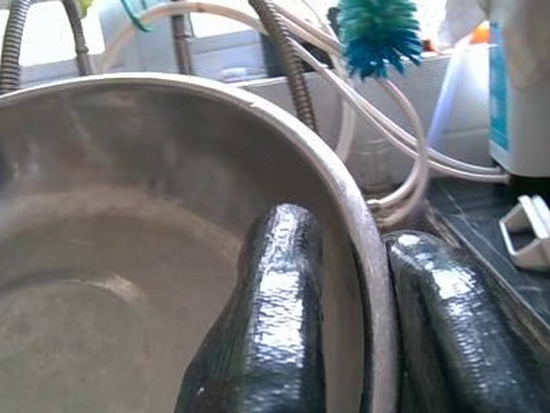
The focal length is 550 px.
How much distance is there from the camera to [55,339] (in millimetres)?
161

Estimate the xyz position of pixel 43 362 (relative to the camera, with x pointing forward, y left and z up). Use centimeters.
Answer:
(15.6, 6.8, -4.6)

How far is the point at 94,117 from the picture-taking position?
0.18 metres

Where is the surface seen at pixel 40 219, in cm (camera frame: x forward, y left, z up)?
(18.9, 8.2, -0.5)

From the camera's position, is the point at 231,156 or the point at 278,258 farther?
the point at 231,156

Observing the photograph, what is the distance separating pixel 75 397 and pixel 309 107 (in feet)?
0.93

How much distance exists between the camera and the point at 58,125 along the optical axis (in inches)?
7.22

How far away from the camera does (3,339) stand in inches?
6.51

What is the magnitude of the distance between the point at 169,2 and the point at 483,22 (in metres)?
0.28

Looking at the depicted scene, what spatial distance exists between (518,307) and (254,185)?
216 mm

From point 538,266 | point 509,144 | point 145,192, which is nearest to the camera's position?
point 145,192

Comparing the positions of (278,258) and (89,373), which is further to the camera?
(89,373)

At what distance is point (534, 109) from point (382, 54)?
0.415 feet

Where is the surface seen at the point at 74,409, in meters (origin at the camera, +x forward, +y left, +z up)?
(0.142, 0.054, -0.055)

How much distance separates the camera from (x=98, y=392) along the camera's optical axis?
0.14 metres

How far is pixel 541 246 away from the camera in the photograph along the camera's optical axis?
0.33m

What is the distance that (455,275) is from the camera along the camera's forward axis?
76 mm

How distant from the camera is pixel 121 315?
0.531ft

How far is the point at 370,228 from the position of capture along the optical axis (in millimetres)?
100

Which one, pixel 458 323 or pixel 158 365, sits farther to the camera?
pixel 158 365

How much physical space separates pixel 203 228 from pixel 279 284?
0.10m

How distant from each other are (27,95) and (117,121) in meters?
0.03

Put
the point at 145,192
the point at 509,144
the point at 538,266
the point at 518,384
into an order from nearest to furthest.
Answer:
1. the point at 518,384
2. the point at 145,192
3. the point at 538,266
4. the point at 509,144
